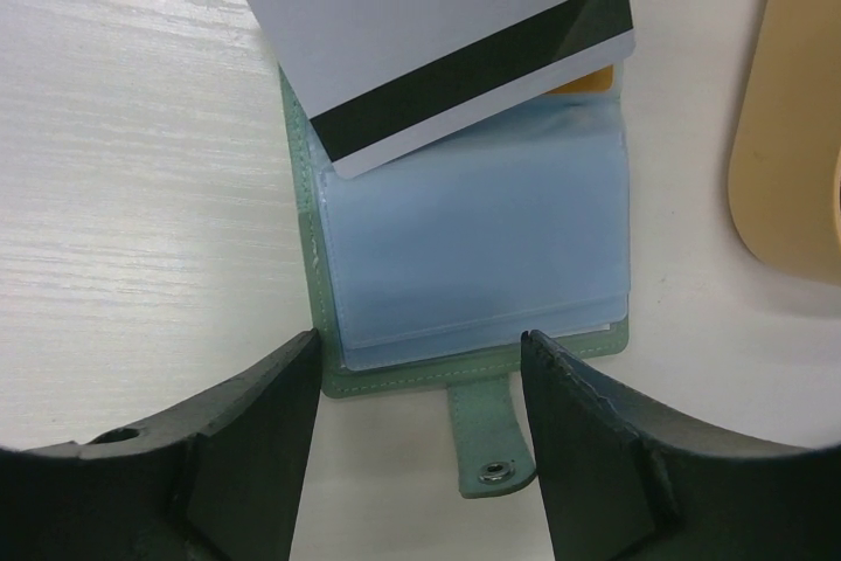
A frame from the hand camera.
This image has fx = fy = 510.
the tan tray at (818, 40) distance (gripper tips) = 6 inches
